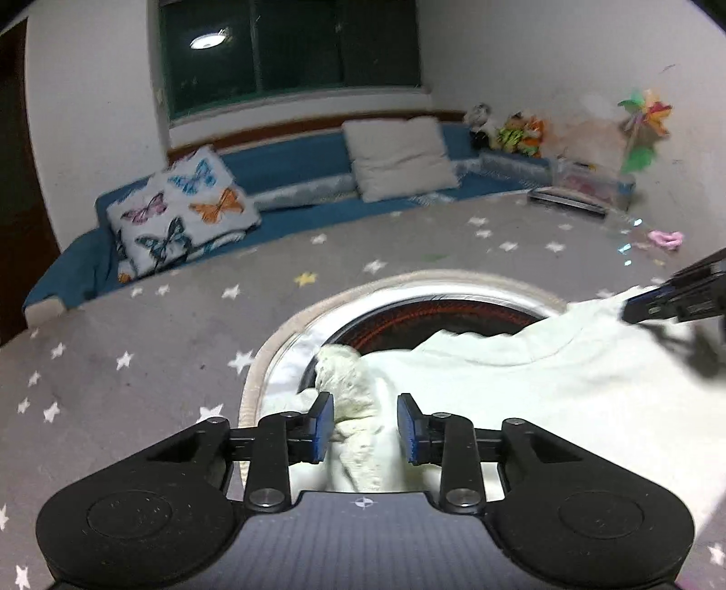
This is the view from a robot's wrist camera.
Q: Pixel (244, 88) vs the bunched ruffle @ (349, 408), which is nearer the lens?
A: the bunched ruffle @ (349, 408)
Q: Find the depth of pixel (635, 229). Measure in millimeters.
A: 434 mm
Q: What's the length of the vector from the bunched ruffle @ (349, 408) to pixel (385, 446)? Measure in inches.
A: 1.1 in
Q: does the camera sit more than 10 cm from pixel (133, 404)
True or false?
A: true
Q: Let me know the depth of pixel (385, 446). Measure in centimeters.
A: 15.3 cm
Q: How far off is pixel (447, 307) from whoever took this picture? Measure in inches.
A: 11.7 in
